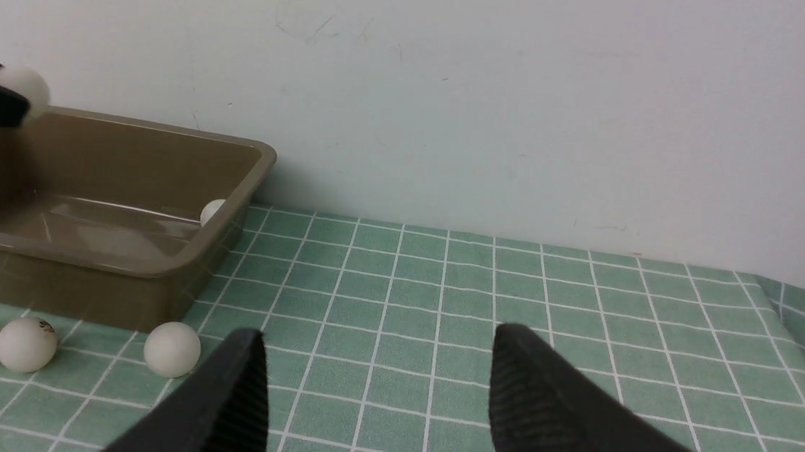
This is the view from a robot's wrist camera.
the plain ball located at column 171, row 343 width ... 4 cm
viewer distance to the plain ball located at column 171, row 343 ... 47 cm
